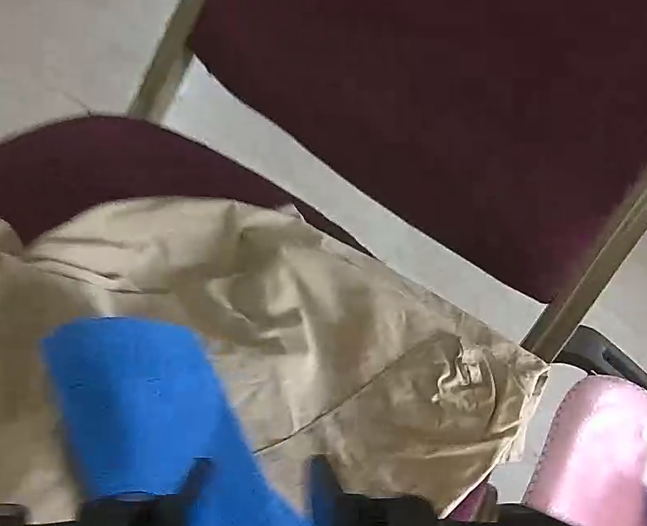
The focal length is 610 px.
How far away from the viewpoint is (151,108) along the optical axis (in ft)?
1.58

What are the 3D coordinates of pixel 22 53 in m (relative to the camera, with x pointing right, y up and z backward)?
(-0.686, 0.508, -1.240)

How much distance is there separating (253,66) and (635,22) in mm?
263

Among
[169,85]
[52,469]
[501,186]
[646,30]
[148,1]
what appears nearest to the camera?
[52,469]

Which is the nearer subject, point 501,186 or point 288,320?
point 288,320

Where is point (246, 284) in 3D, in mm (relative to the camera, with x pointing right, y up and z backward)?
(-41, -11, -322)

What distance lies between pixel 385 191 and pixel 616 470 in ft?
0.93

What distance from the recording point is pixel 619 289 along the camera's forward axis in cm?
131.3

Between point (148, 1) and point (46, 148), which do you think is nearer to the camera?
point (46, 148)

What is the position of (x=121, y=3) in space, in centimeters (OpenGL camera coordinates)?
(-54.8, 74.4, -154.2)

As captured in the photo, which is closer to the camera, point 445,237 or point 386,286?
point 386,286

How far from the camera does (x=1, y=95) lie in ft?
3.64

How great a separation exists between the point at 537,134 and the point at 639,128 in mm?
64

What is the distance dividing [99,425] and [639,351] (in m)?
1.26

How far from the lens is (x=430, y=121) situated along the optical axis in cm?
38.0

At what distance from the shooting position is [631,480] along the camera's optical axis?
1.378 ft

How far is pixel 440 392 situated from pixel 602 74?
20.9 cm

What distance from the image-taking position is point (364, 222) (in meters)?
1.16

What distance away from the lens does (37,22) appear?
1353 mm

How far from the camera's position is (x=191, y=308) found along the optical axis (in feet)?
0.99

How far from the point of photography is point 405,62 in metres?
0.38

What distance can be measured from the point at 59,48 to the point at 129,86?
238mm

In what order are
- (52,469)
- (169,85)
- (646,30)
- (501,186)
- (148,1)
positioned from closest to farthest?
(52,469), (646,30), (501,186), (169,85), (148,1)
